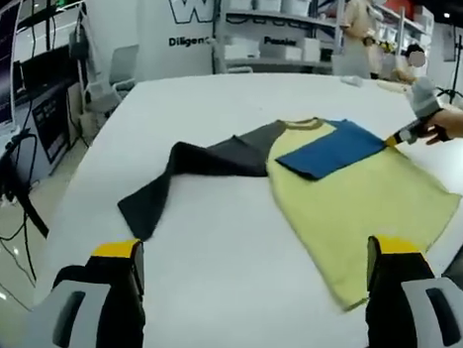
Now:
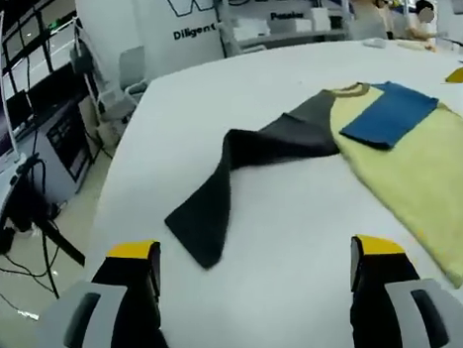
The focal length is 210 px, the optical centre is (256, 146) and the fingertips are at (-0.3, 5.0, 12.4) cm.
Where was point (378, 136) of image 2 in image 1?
[309, 167]
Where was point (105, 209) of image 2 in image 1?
[70, 192]
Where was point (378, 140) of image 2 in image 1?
[306, 170]
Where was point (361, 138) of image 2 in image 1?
[293, 167]
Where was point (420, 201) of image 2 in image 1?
[328, 229]
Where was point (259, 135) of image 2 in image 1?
[203, 151]
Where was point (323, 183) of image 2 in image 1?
[244, 199]
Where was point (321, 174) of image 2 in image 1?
[245, 192]
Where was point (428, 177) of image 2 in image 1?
[346, 210]
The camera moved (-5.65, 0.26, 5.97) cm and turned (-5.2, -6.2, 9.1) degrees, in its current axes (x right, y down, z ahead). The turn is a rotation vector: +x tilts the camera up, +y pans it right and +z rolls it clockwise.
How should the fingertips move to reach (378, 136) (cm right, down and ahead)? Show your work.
Same point in image 1: (309, 167)
Lens distortion: too large to triangulate
Estimated depth ≈ 28.8 cm
Right of the camera ≈ 19.1 cm
Down from the camera ≈ -1.6 cm
Offset = (right, down, depth) − fingertips = (19.1, -1.6, 28.8) − (-0.3, 5.0, 12.4) = (19.4, -6.6, 16.4) cm
Between the fingers? no
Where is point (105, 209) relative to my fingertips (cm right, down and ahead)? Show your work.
Same point in image 1: (70, 192)
Lens distortion: too large to triangulate
Estimated depth ≈ 24.9 cm
Right of the camera ≈ -23.0 cm
Down from the camera ≈ 9.6 cm
Offset = (right, down, depth) − fingertips = (-23.0, 9.6, 24.9) − (-0.3, 5.0, 12.4) = (-22.7, 4.6, 12.5) cm
Between the fingers? no
